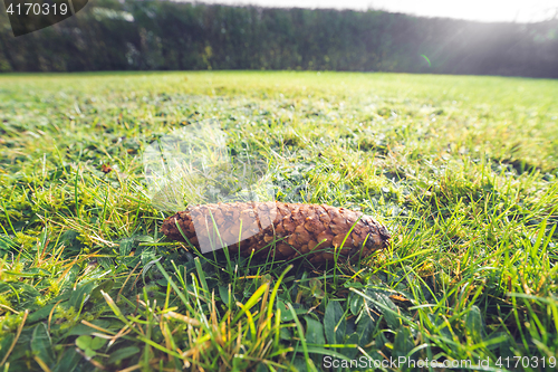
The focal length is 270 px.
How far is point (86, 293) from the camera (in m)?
0.144
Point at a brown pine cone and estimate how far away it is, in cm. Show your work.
Position in the image: (279, 230)
Opposite edges: (163, 223), (388, 237)
Size in the image = √((388 − 163)² + (237 − 223)²) = 225 px
Actual size ≈ 12.7 cm
Depth = focal length × actual size ÷ size in the image = 270 × 12.7 ÷ 225 = 15.2 cm
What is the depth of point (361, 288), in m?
0.149
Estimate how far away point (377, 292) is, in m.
0.149
